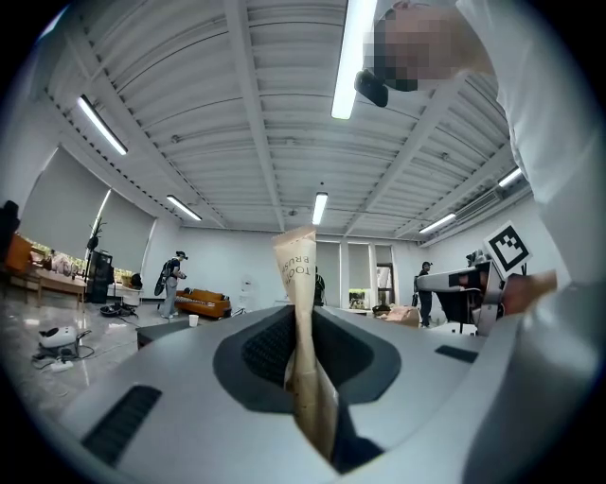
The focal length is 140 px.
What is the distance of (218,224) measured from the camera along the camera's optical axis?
402.4cm

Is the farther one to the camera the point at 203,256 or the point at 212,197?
the point at 203,256

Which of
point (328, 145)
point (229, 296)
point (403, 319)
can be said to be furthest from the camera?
point (229, 296)

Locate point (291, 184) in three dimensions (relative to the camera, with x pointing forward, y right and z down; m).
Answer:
(2.452, -0.207, -0.955)

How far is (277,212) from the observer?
3087 millimetres

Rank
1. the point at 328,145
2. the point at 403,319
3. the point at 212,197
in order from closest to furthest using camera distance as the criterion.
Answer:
the point at 328,145 < the point at 403,319 < the point at 212,197

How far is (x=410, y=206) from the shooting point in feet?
8.96

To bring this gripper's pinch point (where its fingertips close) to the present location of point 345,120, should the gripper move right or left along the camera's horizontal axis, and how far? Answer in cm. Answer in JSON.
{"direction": "right", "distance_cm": 46.9}

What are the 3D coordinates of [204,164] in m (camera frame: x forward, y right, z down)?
(1.923, -1.613, -1.208)

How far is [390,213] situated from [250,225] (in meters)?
3.83

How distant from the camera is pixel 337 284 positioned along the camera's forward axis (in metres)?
3.90

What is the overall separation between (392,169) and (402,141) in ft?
1.49

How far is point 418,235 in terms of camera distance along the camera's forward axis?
4.12m

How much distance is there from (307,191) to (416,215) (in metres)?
2.85

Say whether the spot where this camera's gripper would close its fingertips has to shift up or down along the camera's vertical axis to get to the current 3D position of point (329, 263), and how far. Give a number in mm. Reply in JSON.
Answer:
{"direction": "down", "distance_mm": 703}

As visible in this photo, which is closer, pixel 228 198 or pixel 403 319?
pixel 403 319

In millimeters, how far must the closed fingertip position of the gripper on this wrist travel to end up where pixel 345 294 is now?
4089

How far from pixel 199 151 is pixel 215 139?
407 mm

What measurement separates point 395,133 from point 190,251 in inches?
219.07

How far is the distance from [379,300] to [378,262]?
1.19 m

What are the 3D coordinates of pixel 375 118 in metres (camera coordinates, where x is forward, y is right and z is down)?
(1.200, 0.810, -1.333)

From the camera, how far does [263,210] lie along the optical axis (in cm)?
334.3

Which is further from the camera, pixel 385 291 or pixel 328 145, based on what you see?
pixel 385 291

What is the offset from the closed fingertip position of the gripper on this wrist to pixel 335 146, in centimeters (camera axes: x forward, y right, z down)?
(154.8, 42.6, -125.3)

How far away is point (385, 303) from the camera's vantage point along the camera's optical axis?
3.84 metres

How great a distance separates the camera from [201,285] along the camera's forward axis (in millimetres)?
3553

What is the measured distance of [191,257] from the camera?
3.76 meters
